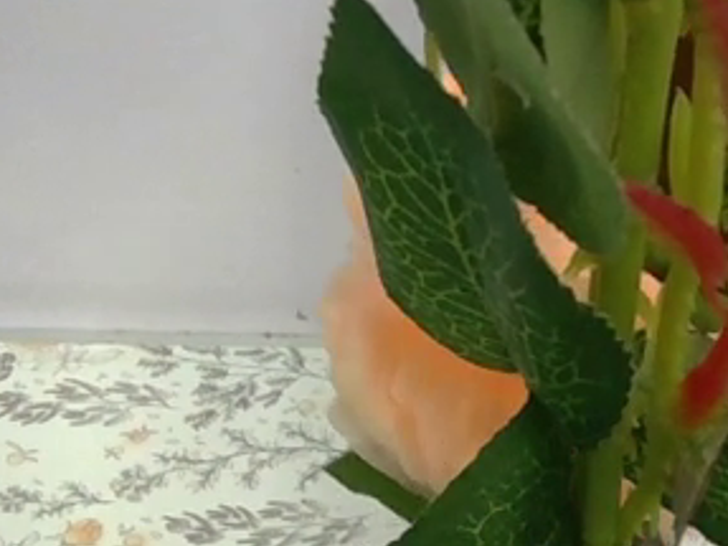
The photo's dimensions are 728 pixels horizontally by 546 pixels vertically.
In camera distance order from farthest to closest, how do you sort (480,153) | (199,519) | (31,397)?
(31,397) > (199,519) > (480,153)

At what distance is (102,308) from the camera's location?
716mm

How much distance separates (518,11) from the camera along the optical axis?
0.321 feet

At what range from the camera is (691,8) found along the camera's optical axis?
97 mm

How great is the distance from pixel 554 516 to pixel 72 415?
1.923 feet

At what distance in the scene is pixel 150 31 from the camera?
1.956ft

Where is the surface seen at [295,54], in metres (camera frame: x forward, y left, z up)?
(0.601, 0.031, 0.110)

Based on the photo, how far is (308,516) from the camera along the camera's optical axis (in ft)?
2.013

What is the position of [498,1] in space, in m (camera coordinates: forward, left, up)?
(0.094, -0.012, 0.022)

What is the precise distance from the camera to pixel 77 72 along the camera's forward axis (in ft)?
2.007

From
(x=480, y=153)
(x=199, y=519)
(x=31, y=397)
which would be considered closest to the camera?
(x=480, y=153)

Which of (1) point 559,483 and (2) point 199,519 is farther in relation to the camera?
(2) point 199,519

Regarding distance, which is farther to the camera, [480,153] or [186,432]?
[186,432]

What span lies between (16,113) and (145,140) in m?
0.063

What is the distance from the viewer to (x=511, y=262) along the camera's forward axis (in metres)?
0.104

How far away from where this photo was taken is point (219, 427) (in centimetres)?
66.0

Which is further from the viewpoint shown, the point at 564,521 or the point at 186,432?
the point at 186,432

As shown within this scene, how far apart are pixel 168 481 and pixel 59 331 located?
13.7 centimetres

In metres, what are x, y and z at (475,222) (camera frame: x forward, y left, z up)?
(0.105, -0.011, 0.005)

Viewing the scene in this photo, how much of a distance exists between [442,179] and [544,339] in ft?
0.059

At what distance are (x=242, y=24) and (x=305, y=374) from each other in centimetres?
21.3

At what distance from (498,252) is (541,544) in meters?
0.031

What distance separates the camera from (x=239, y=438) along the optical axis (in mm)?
655
